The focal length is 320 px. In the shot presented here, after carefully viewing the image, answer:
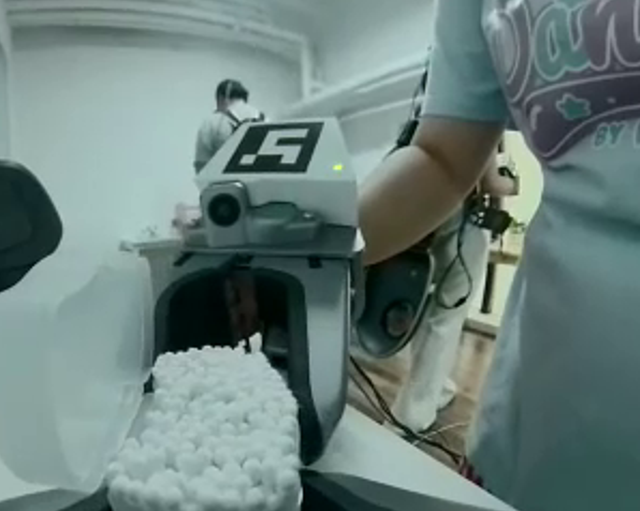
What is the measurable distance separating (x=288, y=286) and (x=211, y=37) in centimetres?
369.6

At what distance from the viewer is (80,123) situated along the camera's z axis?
231.3 centimetres

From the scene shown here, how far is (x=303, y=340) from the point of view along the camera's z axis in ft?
0.413

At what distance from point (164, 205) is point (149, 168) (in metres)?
0.381

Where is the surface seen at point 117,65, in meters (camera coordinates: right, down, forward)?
(-1.735, -1.885, 2.499)

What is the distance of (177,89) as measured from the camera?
2916 millimetres

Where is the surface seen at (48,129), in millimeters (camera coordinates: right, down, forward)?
(-2204, -1213, 2117)

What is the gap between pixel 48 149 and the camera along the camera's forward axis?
2.127m

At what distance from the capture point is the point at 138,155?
269.8cm

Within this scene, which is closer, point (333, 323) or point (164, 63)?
point (333, 323)

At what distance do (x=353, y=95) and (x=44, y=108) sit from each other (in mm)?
2773

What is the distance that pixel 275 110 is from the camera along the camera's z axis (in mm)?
3715

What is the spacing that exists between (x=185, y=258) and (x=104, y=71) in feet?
11.073

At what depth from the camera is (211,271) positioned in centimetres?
16.6

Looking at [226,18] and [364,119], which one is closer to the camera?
[226,18]

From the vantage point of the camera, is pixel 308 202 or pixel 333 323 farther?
pixel 308 202

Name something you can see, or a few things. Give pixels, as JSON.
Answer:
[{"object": "container", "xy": [207, 497]}]

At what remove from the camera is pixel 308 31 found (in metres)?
3.549
